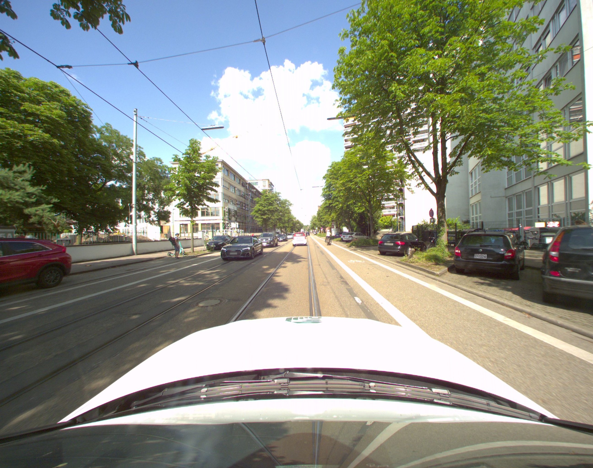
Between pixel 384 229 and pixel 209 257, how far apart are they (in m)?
52.0

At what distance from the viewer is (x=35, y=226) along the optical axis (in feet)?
45.9

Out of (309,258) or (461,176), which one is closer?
(309,258)

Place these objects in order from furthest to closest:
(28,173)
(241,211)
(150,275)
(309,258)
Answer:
(241,211)
(28,173)
(309,258)
(150,275)

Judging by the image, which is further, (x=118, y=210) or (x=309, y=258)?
(x=118, y=210)

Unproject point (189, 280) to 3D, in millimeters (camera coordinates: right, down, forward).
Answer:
(-3743, 1605, 7486)

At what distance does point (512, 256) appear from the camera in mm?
6543

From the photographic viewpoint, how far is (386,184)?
2177cm

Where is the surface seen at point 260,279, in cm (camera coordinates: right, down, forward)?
(-135, 154, 737)

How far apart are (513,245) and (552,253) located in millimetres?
3418

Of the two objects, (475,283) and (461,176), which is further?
(461,176)

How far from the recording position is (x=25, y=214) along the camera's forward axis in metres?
13.9

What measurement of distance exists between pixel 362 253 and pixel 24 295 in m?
15.5

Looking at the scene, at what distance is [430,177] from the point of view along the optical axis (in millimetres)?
12108

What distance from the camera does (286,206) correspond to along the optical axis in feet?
202

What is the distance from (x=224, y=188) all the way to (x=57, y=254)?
56.0 m

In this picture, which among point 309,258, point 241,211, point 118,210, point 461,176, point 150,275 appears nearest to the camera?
point 150,275

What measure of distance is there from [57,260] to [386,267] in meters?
11.9

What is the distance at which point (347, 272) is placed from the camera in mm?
8388

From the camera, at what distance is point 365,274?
7.90m

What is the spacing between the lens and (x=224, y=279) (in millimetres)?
7523

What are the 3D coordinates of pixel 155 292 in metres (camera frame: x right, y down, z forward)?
(-4.01, 1.62, 6.11)

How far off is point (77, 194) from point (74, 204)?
1.27 m
